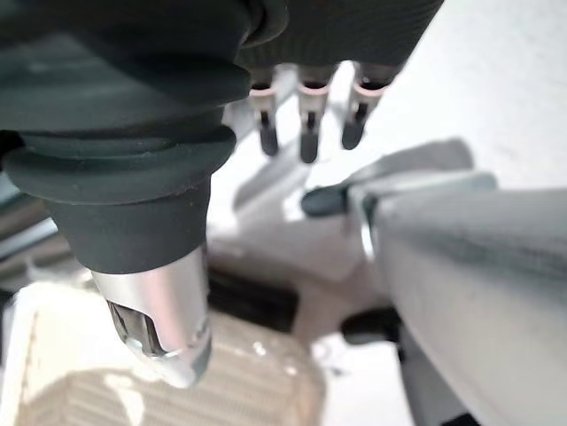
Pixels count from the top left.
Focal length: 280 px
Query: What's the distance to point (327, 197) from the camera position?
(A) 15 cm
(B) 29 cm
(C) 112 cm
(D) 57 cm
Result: (D) 57 cm
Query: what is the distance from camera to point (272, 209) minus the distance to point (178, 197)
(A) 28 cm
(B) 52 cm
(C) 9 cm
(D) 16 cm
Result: (B) 52 cm
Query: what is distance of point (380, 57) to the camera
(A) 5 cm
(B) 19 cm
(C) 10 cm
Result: (C) 10 cm
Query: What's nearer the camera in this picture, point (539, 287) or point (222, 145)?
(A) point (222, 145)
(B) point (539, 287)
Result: (A) point (222, 145)
